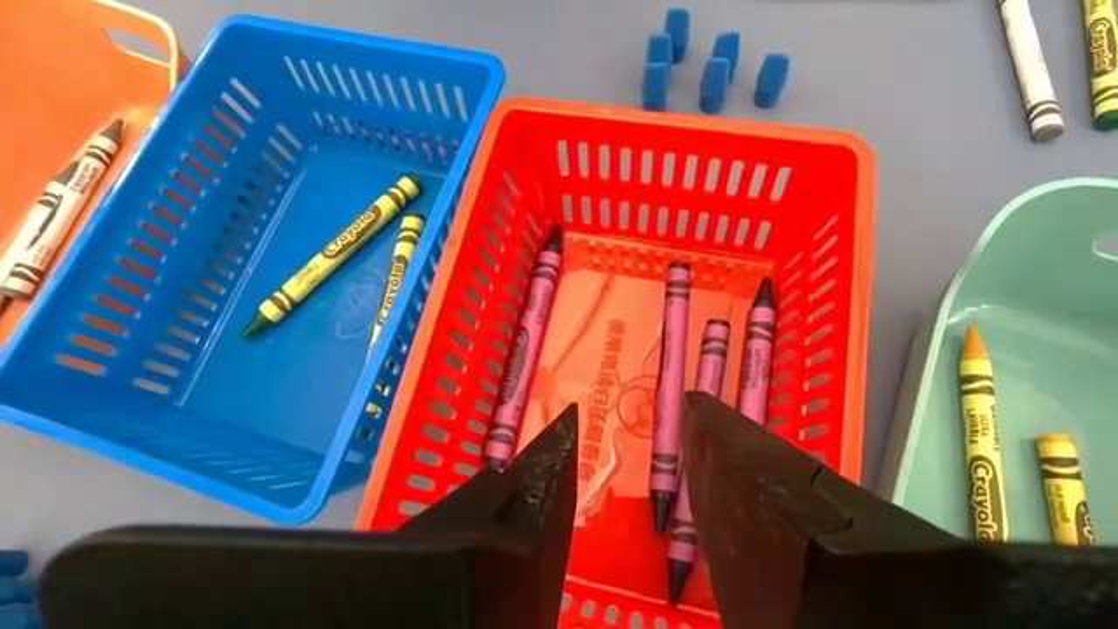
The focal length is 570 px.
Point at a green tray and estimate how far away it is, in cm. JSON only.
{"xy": [1035, 285], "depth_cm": 17.5}
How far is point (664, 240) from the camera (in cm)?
21.0
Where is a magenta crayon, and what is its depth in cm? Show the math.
Position in the image: (676, 287)
Edge pixels: (660, 532), (677, 263)
Apparent span = √((677 − 660)² + (532 − 263)²) = 270 px
True span ≈ 9.0 cm
Depth = focal length × true span / apparent span = 570 × 9.0 / 270 = 19.0 cm
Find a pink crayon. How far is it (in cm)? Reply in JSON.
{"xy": [717, 332], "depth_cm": 19.0}
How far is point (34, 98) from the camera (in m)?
0.239
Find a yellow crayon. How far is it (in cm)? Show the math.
Position in the image: (273, 308)
Edge pixels: (244, 335), (415, 182)
Apparent span = √((415 − 244)² + (335 − 182)²) = 229 px
True span ≈ 8.8 cm
Depth = focal length × true span / apparent span = 570 × 8.8 / 229 = 21.9 cm
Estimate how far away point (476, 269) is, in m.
0.171
